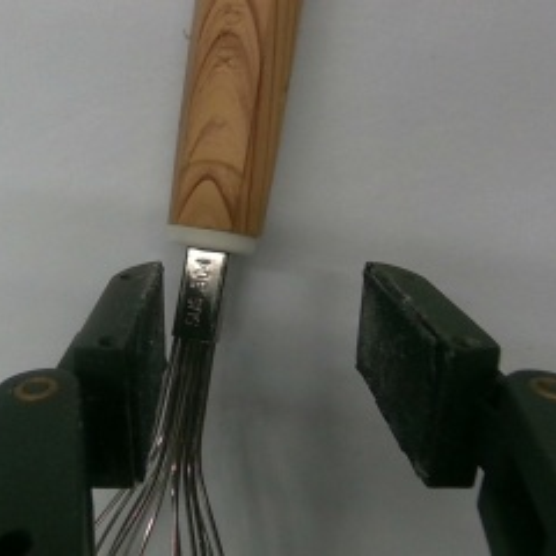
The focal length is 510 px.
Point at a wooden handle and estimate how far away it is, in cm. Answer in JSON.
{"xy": [244, 31], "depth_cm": 10.0}
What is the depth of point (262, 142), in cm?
10.3
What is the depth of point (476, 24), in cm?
11.2
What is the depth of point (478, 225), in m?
0.116
